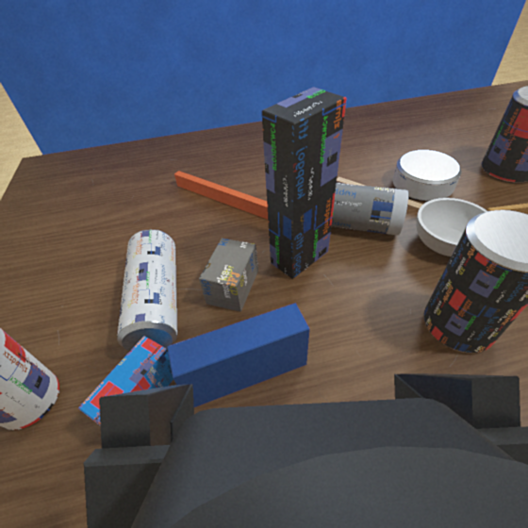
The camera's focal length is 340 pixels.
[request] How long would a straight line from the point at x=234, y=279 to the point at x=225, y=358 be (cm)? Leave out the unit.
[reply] 9.7
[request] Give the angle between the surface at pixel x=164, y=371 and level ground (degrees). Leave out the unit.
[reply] 90
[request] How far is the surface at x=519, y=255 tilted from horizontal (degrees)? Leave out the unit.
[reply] 0
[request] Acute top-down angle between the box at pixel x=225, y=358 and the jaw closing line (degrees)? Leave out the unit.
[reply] 18
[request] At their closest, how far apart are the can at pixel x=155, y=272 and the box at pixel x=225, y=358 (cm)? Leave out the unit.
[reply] 3.3
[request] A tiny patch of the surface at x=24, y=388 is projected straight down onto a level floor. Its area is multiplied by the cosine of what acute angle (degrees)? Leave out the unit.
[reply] 90
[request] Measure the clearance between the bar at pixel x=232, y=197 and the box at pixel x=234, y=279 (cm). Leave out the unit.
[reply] 9.1
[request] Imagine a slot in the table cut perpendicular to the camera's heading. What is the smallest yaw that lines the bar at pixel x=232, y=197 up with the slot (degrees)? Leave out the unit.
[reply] 33
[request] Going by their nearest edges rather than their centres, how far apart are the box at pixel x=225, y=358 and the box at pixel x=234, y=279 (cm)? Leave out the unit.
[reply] 5.3
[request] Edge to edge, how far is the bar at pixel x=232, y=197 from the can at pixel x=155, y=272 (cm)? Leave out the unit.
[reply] 11.7
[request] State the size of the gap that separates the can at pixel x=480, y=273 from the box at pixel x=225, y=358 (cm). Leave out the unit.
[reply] 12.6
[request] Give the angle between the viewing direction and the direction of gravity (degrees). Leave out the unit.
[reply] 43
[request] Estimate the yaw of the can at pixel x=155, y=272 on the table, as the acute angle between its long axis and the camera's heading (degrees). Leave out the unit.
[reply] 8
